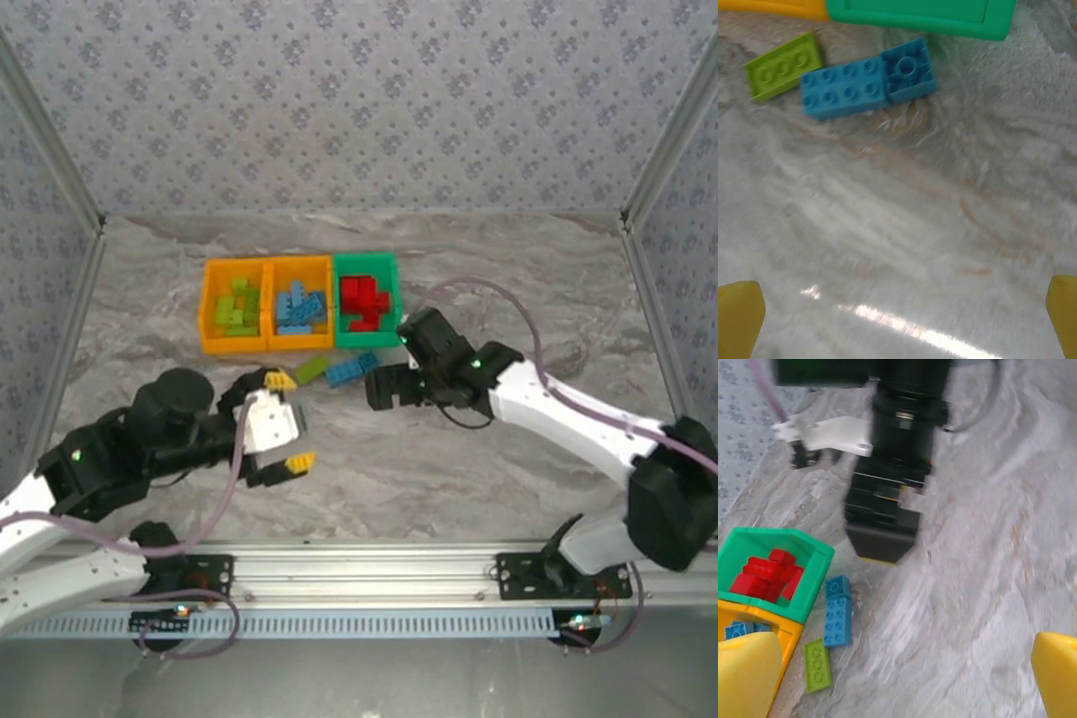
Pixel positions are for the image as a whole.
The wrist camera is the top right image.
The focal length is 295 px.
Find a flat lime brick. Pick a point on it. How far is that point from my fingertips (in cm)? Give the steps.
Where the fingertips would meet: pixel (905, 292), depth ≈ 9.3 cm
Flat lime brick: pixel (784, 66), depth ≈ 23.4 cm
Ahead = object depth - fingertip depth = 23.4 - 9.3 = 14.1 cm
Right of the fingertips ≈ -9.5 cm
Down from the fingertips ≈ -12.7 cm
Straight-line distance = √(ahead² + right² + down²) = √(14.1² + (-9.5)² + (-12.7)²) = 21.2 cm
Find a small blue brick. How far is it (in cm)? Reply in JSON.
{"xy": [908, 71], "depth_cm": 20.0}
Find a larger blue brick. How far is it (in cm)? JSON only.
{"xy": [843, 89], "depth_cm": 20.6}
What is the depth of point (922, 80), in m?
0.198
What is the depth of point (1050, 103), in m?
0.192
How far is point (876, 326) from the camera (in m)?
0.213
